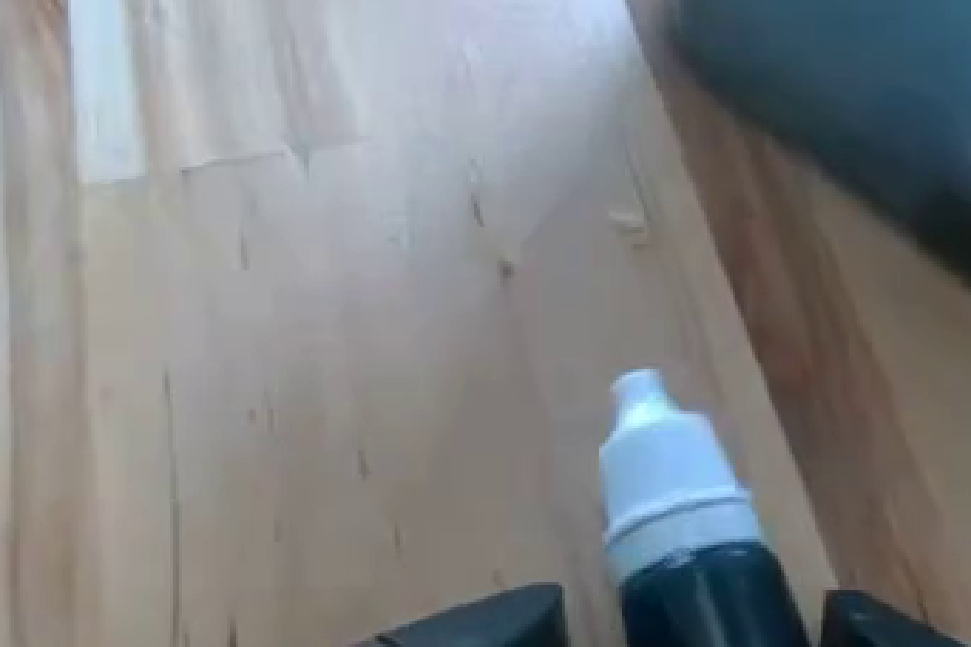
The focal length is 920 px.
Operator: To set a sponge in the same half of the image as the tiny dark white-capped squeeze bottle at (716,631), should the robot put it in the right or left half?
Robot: right
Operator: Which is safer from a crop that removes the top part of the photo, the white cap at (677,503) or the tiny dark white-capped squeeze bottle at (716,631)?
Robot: the tiny dark white-capped squeeze bottle
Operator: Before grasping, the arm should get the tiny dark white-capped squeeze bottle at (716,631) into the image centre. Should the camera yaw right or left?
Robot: right
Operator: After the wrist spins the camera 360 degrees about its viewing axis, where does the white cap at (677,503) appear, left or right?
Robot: right
